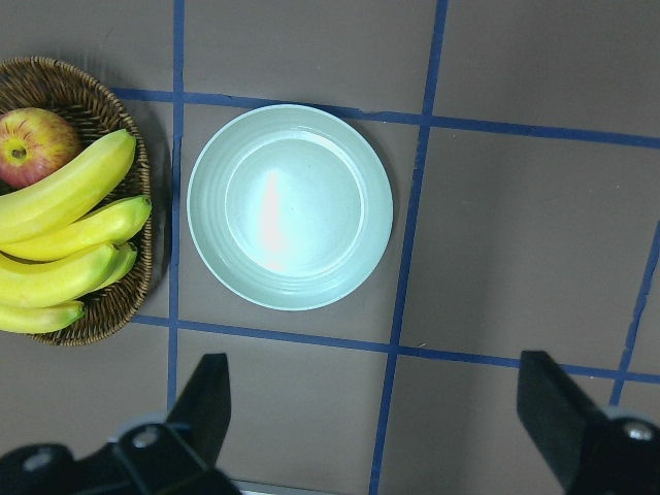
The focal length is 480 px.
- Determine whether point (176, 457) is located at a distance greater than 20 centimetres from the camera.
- No
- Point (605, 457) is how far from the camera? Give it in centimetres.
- Estimated at 9.0 centimetres.
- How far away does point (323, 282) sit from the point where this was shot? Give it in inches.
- 19.0 inches from the camera.
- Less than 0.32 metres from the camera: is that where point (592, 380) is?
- No
